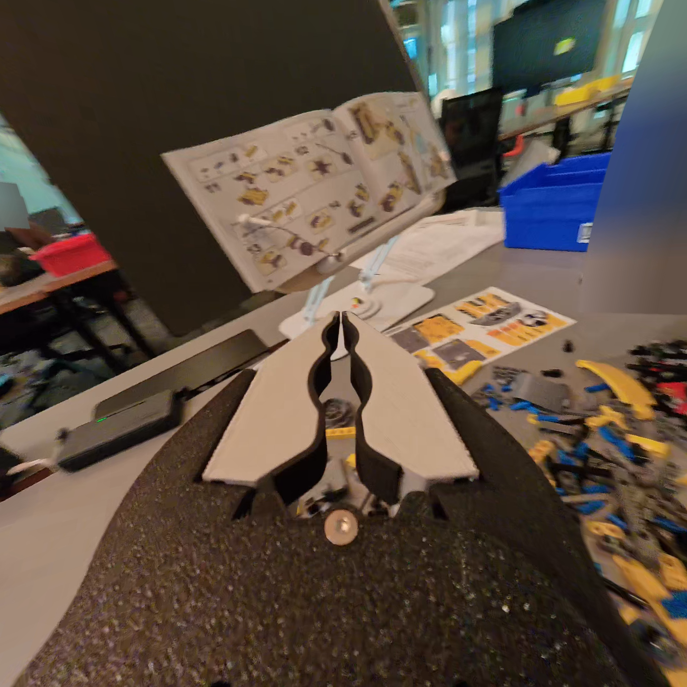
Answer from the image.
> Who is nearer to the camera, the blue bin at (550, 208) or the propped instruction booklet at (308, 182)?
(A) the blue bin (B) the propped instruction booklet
B
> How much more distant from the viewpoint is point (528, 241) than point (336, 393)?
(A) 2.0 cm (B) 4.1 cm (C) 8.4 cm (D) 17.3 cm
D
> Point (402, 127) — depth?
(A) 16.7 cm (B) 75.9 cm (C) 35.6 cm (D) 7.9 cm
C
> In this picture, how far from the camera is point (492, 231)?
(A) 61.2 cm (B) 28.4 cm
A
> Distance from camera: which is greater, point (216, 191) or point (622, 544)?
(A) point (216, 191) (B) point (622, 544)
A
